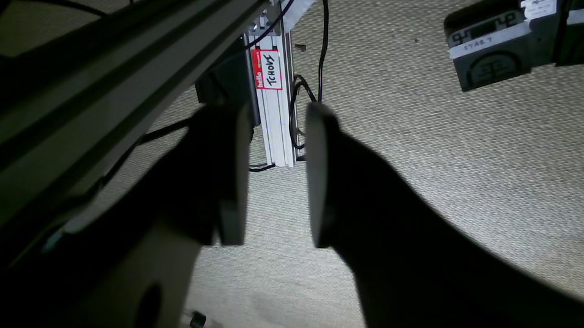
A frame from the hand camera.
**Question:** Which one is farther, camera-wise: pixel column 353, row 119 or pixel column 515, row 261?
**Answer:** pixel column 515, row 261

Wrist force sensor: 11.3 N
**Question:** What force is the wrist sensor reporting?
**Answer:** The wrist sensor reports a force of 11.3 N.

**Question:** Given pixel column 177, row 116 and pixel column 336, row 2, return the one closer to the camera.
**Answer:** pixel column 336, row 2

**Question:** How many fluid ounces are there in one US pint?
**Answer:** 16 fluid ounces

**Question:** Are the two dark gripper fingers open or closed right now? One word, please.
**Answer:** Open

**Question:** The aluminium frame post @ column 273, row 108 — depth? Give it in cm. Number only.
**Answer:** 63.3

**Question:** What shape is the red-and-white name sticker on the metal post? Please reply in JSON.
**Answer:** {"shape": "rectangle"}

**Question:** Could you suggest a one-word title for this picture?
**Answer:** Gripper

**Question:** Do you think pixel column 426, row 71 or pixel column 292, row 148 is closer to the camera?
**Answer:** pixel column 426, row 71

